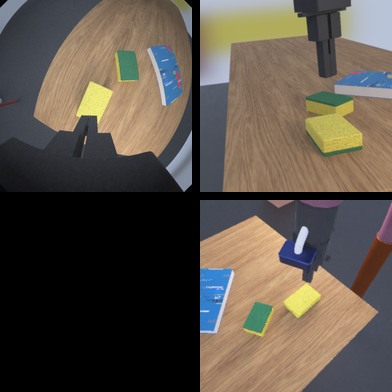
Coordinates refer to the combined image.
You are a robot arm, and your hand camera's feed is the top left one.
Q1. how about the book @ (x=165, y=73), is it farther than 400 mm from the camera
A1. no

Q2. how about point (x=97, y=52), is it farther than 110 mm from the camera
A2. yes

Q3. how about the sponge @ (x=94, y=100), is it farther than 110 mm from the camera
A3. yes

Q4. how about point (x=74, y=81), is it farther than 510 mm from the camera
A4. no

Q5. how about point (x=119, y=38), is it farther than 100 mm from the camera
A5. yes

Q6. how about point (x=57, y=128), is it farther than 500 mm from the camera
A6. no

